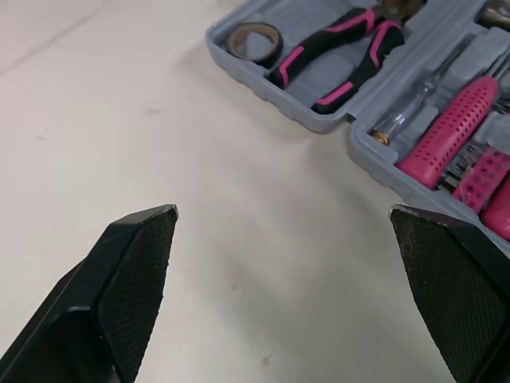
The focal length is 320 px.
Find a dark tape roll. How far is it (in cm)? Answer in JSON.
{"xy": [237, 36], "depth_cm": 23.6}
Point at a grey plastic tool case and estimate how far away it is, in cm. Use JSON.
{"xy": [443, 23], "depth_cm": 23.3}
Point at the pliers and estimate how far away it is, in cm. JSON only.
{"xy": [385, 19], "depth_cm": 23.8}
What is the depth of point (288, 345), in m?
0.16
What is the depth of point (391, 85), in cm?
20.8
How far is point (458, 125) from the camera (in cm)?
19.4
